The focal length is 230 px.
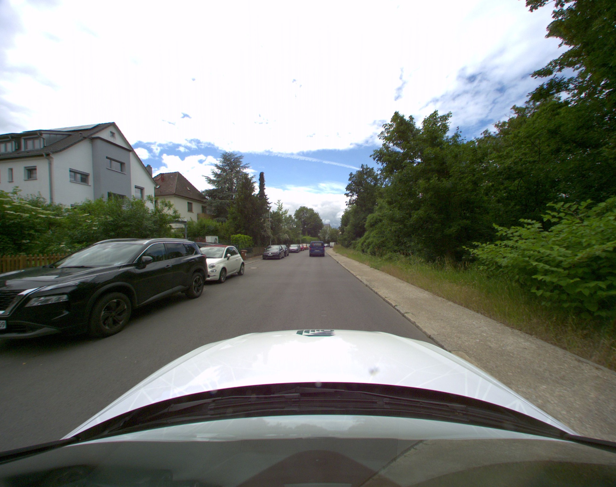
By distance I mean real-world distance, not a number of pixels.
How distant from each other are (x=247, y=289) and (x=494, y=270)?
272 inches

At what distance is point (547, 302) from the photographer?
3756 millimetres

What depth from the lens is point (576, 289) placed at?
121 inches

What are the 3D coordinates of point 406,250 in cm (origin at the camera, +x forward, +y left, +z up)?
(2380, -977, -87)

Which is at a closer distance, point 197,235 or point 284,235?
point 197,235

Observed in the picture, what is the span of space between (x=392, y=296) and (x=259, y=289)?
4296 millimetres

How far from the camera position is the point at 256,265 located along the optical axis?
17242 mm

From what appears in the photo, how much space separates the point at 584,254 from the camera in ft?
10.2

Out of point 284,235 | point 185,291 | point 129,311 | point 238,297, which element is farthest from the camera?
point 284,235

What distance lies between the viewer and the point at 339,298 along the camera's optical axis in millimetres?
6496

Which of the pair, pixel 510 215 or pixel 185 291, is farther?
pixel 510 215

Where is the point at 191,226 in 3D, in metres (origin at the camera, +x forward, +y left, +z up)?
(27.91, 14.61, 1.87)

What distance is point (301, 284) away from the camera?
8749mm

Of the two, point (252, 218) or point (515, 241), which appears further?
point (252, 218)

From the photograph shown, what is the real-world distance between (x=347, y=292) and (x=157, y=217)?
8.86 meters

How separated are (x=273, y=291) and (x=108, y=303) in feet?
13.9

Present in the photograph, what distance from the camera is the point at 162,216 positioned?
402 inches

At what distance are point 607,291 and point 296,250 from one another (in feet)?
123

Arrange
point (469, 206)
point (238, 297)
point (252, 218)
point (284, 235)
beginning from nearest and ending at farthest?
point (238, 297) < point (469, 206) < point (252, 218) < point (284, 235)

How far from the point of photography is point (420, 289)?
7034 mm

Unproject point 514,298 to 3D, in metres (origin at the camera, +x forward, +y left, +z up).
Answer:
(4.28, -3.74, -1.03)

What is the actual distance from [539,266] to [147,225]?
11.2 metres

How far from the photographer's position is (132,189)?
23.3 m
